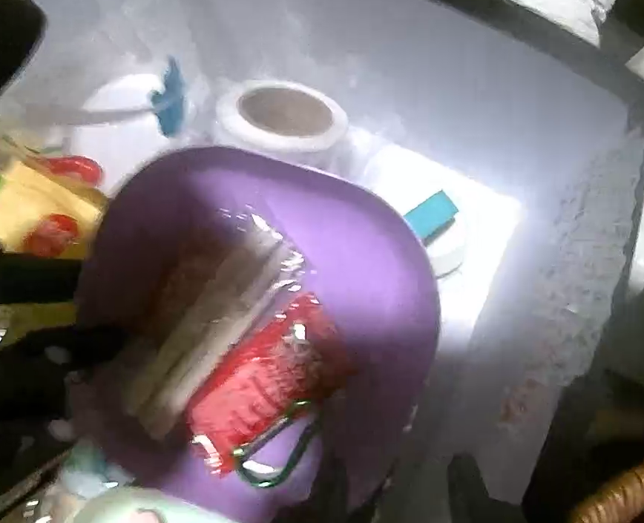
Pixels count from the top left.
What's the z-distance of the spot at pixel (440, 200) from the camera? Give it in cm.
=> 18.8 cm
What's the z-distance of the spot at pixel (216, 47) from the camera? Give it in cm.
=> 21.8 cm
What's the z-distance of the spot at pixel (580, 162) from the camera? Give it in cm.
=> 16.2 cm
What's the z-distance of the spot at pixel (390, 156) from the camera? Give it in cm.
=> 22.6 cm
